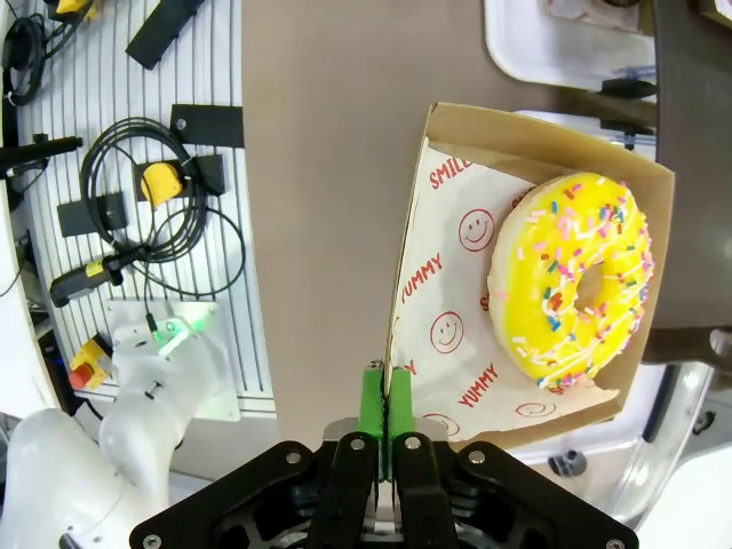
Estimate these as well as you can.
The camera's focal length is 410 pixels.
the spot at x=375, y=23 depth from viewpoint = 368 millimeters
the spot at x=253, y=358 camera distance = 679 millimeters
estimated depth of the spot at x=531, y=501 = 82 millimeters
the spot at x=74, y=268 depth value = 623 millimeters
